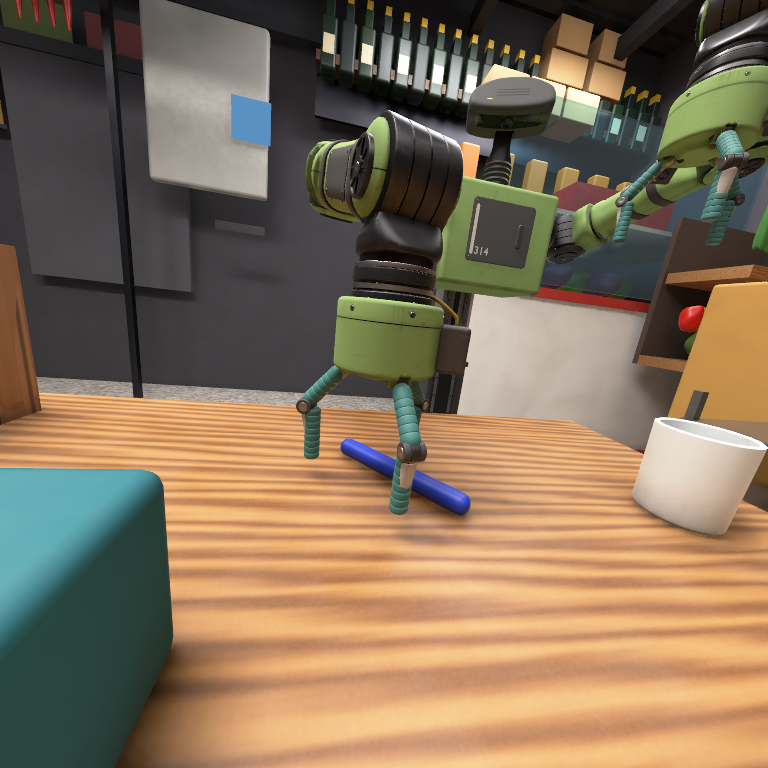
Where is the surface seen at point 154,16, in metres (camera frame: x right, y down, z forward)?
(-1.682, -2.693, 2.136)

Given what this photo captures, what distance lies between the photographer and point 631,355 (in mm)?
2417

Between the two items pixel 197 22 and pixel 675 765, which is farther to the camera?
pixel 197 22

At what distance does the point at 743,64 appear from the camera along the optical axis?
29.3 centimetres

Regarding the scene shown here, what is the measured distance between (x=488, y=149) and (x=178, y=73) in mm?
2756

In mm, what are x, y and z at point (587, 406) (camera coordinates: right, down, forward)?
(1722, 190, 2467)

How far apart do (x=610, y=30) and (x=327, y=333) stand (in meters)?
3.934

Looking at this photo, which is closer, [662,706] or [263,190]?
[662,706]

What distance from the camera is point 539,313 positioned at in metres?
2.183

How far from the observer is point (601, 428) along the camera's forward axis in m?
2.551

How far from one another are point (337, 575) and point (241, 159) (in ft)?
10.584

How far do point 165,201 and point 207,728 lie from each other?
3.688 metres

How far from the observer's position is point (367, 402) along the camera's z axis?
336.2 centimetres

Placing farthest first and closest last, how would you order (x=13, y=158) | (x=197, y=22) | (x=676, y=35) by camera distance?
(x=676, y=35) → (x=13, y=158) → (x=197, y=22)

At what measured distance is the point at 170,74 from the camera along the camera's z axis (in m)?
2.228

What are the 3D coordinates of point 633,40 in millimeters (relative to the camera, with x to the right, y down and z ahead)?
(2230, -3070, 2605)

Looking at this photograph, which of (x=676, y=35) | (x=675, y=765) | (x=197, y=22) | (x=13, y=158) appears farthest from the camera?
(x=676, y=35)

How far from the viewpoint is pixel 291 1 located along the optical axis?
8.103 feet

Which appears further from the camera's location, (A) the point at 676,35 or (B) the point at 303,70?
(A) the point at 676,35

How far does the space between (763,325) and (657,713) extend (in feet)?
6.868

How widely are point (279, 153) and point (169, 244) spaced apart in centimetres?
136.9

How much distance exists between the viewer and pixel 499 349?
2.200m

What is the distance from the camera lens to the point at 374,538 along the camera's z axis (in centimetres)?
20.7
